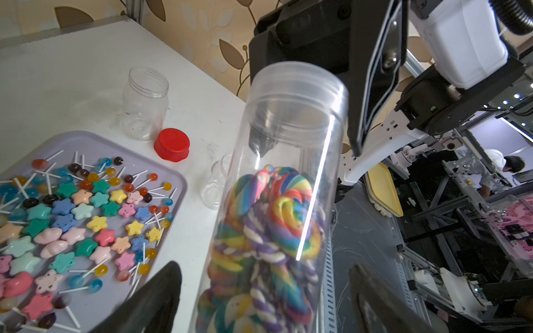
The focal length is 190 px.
### Forward distance along the approach axis, fingertips to the red lid? Report lengths in centimetres. Round it. Number only.
32

### How far left or right of the fingertips is the jar at (145, 102)? Report lengths in centimetres. Round it.
22 left

### Compute the distance along the gripper's forward axis from the finger tips to the jar at (145, 102). Report lengths in centimetres. Round it. Number only.
28

### How far sideways must you move the gripper to be aligned with the tray at (91, 307)? Report lengths in centimetres. Round it.
23 left

### Looking down the gripper's axis, how far ahead of the tips is the tray at (91, 307)? Report lengths in centimetres. Round it. Number only.
8

### For alignment with the red lid, is a left correction of the hand required? True or false?
true

